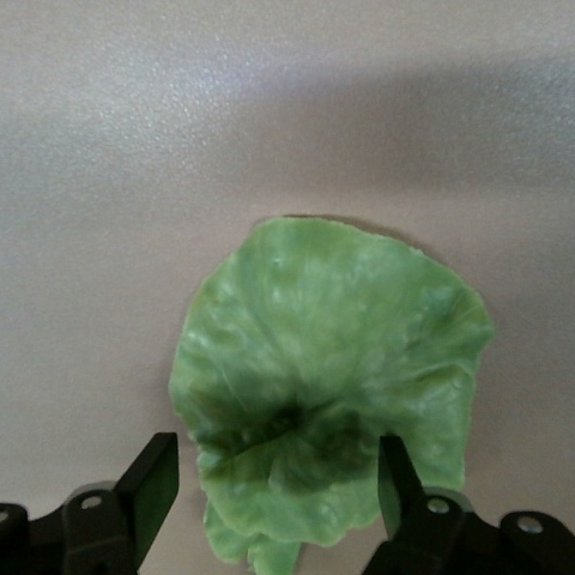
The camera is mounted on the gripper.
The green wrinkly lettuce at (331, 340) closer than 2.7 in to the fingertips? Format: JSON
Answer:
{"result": true}
